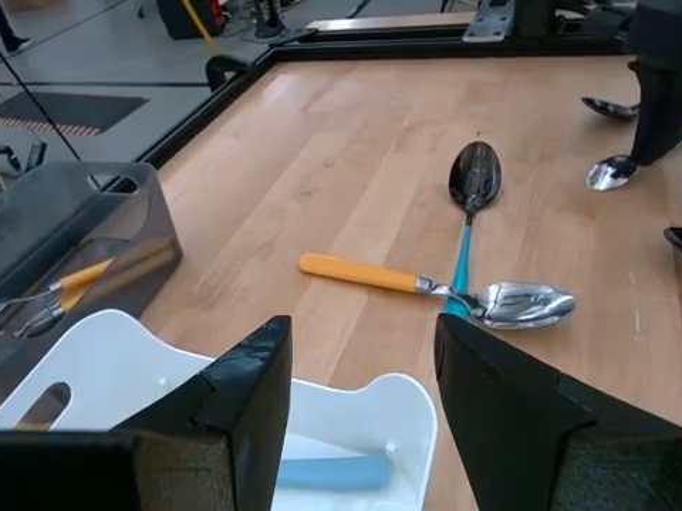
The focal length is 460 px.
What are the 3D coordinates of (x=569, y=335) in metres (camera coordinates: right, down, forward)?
(0.136, 0.048, 0.283)

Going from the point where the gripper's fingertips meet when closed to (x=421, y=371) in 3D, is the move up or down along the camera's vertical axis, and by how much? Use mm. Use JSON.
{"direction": "down", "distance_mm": 50}

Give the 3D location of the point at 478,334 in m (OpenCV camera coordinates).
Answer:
(0.027, 0.016, 0.094)

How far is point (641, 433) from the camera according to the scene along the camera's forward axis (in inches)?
2.29

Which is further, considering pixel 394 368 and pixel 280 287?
pixel 280 287

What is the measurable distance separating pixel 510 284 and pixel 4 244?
398 millimetres

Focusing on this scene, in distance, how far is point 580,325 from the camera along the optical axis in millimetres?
287

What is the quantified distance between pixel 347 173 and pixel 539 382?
39.5 centimetres

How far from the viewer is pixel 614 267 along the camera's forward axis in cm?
31.7

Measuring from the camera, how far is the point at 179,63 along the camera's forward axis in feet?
11.375

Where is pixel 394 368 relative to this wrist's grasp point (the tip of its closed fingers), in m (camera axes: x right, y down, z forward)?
(0.028, 0.049, 0.172)

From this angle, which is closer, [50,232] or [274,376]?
[274,376]

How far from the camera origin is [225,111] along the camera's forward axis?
611mm

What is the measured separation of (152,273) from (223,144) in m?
0.234

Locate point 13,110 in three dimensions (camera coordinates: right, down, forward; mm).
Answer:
(-2445, -1088, 3275)

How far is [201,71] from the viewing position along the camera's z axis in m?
3.250

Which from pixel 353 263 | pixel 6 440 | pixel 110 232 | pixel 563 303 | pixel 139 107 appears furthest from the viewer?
pixel 139 107

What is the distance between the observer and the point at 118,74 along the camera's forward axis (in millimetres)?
3481

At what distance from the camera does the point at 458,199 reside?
385mm

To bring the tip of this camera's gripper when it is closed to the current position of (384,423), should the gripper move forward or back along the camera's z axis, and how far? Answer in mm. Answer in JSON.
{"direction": "forward", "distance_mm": 99}

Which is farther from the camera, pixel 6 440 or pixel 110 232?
pixel 110 232

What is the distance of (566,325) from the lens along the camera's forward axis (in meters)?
0.288

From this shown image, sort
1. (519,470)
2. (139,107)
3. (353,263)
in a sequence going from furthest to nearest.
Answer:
(139,107) > (353,263) > (519,470)

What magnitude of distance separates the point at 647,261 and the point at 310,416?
0.811 feet

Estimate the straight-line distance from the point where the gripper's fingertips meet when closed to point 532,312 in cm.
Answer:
20.2

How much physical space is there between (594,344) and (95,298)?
0.319 meters

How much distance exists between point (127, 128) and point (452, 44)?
2600 mm
